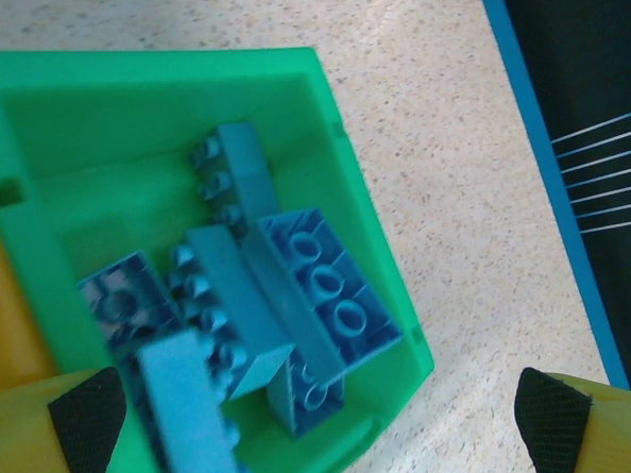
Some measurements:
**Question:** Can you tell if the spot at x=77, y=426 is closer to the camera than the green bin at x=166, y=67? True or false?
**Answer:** true

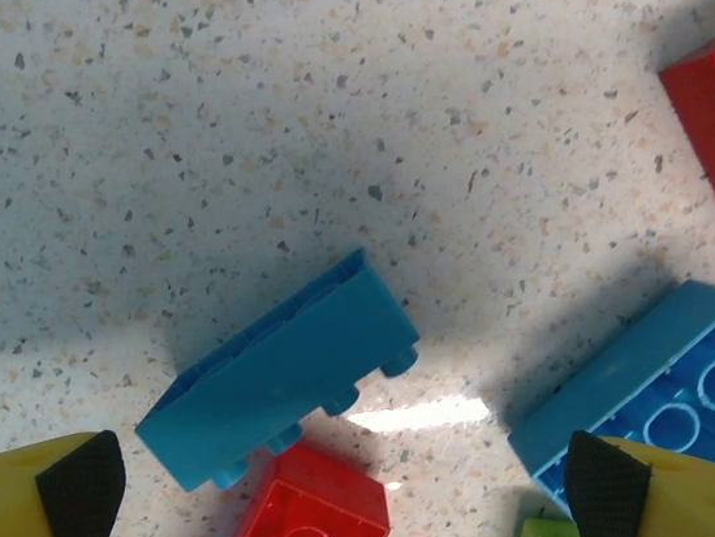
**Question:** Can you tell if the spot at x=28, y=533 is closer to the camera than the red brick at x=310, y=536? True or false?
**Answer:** true

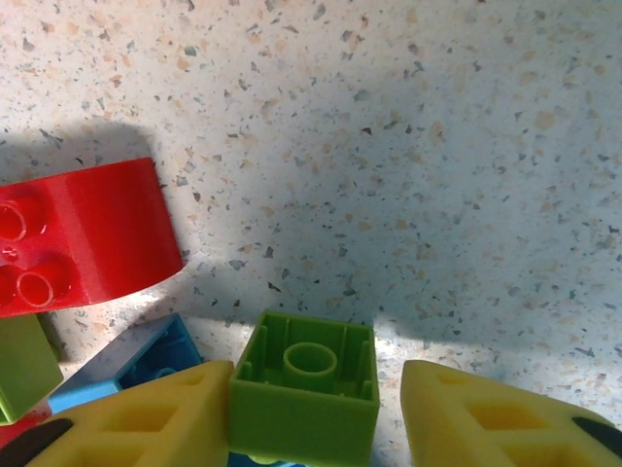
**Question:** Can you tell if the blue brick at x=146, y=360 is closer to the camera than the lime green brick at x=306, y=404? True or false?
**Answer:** false

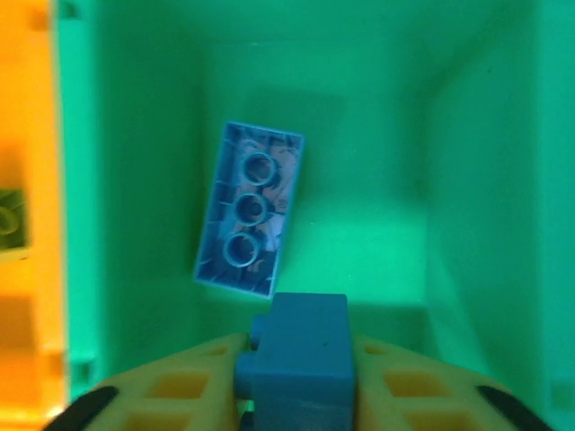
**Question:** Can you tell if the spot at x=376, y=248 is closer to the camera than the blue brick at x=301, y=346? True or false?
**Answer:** false

